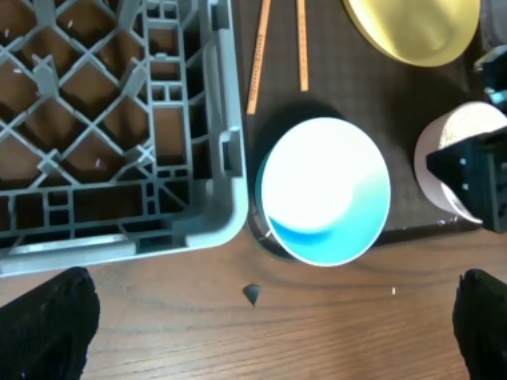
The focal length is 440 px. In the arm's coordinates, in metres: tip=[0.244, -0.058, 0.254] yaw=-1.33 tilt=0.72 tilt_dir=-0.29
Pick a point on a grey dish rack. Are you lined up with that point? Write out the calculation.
Grey dish rack: at (126, 191)
Spot straight below the gripper: (142, 236)
Gap right in the image ≈ -0.003 m
Gap up in the image ≈ 0.029 m
Image right, in the arm's axes = (cos(yaw), sin(yaw)) = (cos(-1.33), sin(-1.33)) = (0.238, -0.971)
Image up, in the arm's axes = (-sin(yaw), cos(yaw)) = (0.971, 0.238)
Move = gap right × image right + gap up × image up = -0.003 × (0.238, -0.971) + 0.029 × (0.971, 0.238) = (0.027, 0.010) m
Goal = tip + move = (0.244, -0.058) + (0.027, 0.010) = (0.271, -0.048) m
Length of the move = √(0.027² + 0.010²) = 0.029 m
Lined up (within 0.02 m)? 0.029 ≥ 0.02, so no
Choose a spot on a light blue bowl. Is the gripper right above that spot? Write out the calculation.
Light blue bowl: at (322, 182)
Spot straight below the gripper: (142, 236)
Gap right in the image ≈ 0.167 m
Gap up in the image ≈ 0.041 m
Image right, in the arm's axes = (cos(yaw), sin(yaw)) = (cos(-1.33), sin(-1.33)) = (0.238, -0.971)
Image up, in the arm's axes = (-sin(yaw), cos(yaw)) = (0.971, 0.238)
Move = gap right × image right + gap up × image up = 0.167 × (0.238, -0.971) + 0.041 × (0.971, 0.238) = (0.080, -0.152) m
Goal = tip + move = (0.244, -0.058) + (0.080, -0.152) = (0.324, -0.210) m
Length of the move = √(0.080² + (-0.152)²) = 0.172 m
Lined up (within 0.02 m)? 0.172 ≥ 0.02, so no
